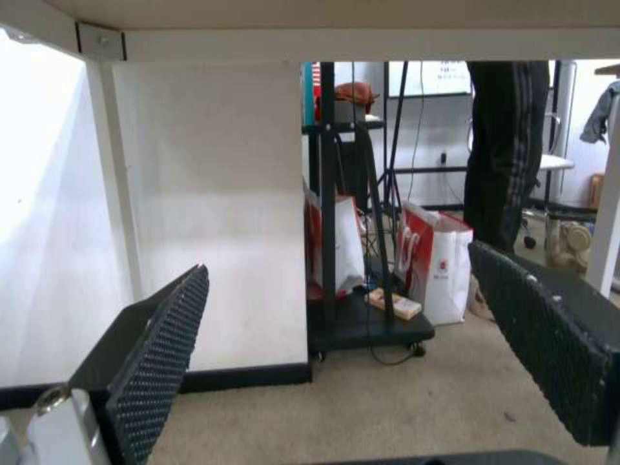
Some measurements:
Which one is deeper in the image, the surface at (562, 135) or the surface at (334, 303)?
The surface at (562, 135).
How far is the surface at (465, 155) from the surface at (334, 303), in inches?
I'd say 98.9 inches.
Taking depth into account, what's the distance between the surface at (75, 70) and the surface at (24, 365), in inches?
I'd say 24.5 inches.
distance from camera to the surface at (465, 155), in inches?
Looks like 117.0 inches.
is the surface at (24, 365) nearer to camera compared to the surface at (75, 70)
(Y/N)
N
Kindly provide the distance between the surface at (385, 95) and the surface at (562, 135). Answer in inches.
About 63.1 inches.
